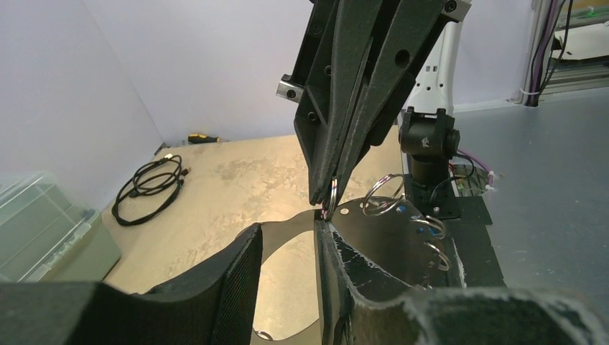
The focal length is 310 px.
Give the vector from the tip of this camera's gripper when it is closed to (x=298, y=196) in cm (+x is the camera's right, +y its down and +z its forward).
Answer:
(-1.4, 1.9, 48.4)

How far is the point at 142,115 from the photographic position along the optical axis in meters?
0.929

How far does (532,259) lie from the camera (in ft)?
1.356

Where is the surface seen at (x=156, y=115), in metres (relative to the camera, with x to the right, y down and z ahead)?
(-0.476, -0.187, 0.958)

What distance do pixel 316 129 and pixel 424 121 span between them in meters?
0.341

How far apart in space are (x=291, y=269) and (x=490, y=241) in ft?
0.991

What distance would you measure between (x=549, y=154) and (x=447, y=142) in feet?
0.821

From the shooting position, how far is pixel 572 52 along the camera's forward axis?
823mm

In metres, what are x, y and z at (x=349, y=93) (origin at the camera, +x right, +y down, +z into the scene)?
(0.019, -0.038, 0.143)

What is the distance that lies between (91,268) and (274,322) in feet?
1.147

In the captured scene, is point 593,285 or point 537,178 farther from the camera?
point 537,178

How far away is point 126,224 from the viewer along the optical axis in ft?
2.216

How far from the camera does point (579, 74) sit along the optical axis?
2.522ft

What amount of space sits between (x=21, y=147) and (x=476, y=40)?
3.216ft

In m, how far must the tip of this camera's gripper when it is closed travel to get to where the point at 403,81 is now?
0.103

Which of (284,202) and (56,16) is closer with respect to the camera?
(284,202)

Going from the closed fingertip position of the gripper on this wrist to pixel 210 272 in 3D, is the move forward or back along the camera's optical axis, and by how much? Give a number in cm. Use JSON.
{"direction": "back", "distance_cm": 6.3}

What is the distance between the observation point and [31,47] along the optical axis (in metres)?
0.645

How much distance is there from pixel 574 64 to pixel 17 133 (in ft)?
4.342

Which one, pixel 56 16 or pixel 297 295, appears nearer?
pixel 297 295

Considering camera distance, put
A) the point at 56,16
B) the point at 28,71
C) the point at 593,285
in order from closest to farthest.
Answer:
the point at 593,285, the point at 28,71, the point at 56,16

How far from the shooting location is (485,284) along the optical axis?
398 mm

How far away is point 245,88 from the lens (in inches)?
33.21

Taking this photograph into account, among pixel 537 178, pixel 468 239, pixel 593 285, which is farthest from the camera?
pixel 537 178

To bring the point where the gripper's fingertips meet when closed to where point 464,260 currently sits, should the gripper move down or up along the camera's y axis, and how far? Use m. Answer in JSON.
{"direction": "down", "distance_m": 0.096}

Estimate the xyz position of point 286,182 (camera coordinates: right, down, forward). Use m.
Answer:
(-0.049, 0.015, 0.680)

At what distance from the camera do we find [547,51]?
0.635m
